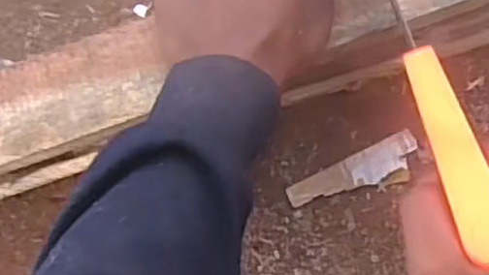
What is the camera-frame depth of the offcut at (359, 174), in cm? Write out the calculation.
Edge pixels: (291, 206), (418, 143)
Physical size parallel to the image plane ~ 10.0 cm
Size in pixels = sqrt((418 - 291)**2 + (206 - 143)**2) = 142 px
Focal length ~ 700 px
Depth = focal length * physical size / size in pixels = 700 * 10.0 / 142 = 49.3 cm
